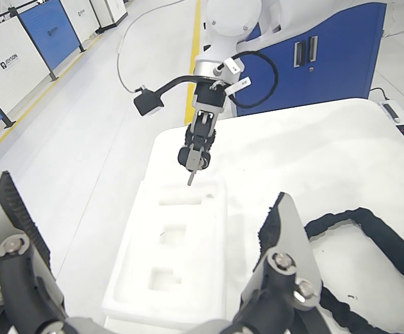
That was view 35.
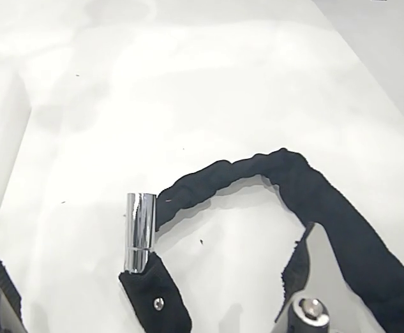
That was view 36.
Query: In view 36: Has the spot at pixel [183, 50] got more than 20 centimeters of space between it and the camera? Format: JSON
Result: {"result": true}
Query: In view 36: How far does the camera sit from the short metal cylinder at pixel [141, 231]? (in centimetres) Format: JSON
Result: {"result_cm": 17.9}
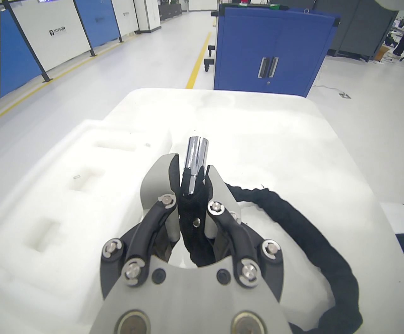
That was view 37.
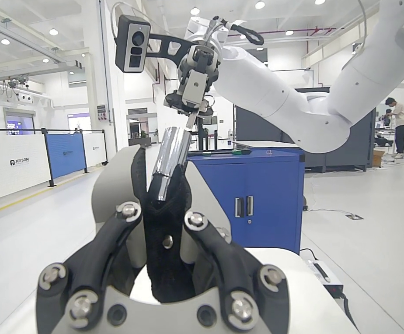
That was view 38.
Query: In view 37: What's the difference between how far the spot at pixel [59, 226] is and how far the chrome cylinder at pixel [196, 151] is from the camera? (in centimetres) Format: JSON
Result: {"result_cm": 5.3}
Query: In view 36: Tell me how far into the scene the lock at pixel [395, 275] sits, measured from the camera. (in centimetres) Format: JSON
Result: {"result_cm": 19.9}
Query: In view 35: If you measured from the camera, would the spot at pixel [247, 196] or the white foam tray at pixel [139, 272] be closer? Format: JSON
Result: {"result": "white foam tray at pixel [139, 272]"}
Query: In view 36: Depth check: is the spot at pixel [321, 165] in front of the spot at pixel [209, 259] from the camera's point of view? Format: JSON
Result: {"result": false}
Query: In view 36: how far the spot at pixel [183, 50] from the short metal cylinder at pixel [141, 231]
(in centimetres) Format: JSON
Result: {"result_cm": 28.5}
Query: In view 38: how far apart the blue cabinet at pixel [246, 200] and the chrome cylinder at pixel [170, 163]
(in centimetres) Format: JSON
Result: {"result_cm": 109.6}
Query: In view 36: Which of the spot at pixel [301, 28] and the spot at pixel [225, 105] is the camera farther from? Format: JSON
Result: {"result": "spot at pixel [301, 28]"}
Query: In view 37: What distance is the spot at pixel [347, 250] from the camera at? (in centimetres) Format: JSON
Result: {"result_cm": 18.6}
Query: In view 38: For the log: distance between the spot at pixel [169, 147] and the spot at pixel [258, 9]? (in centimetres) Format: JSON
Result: {"result_cm": 729.9}
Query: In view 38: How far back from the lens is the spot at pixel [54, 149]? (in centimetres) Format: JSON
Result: {"result_cm": 382.1}
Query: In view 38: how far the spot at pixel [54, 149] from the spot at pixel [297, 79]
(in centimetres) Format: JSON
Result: {"result_cm": 752.1}
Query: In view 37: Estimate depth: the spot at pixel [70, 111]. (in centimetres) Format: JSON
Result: {"result_cm": 165.3}
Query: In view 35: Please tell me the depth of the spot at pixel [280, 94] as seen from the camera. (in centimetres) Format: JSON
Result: {"result_cm": 131.1}
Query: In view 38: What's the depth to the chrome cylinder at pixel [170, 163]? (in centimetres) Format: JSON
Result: {"result_cm": 12.7}
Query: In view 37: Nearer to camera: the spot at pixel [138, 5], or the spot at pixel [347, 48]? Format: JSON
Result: {"result": "spot at pixel [347, 48]"}
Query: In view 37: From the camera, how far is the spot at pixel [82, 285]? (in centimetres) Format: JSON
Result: {"result_cm": 13.9}
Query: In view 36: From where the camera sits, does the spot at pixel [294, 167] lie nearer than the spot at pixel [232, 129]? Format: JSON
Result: {"result": true}
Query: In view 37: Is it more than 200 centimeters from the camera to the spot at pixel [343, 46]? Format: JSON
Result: {"result": true}
